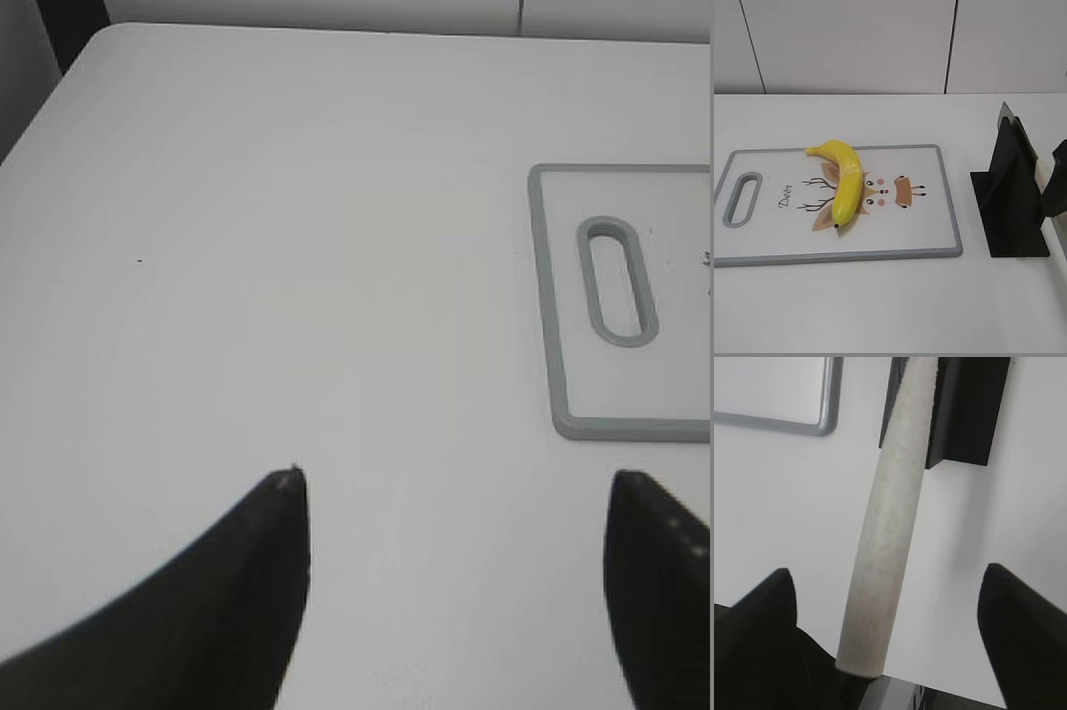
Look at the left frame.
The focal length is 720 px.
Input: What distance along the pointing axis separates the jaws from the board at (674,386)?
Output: 0.271 m or so.
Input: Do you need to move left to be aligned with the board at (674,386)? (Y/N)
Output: N
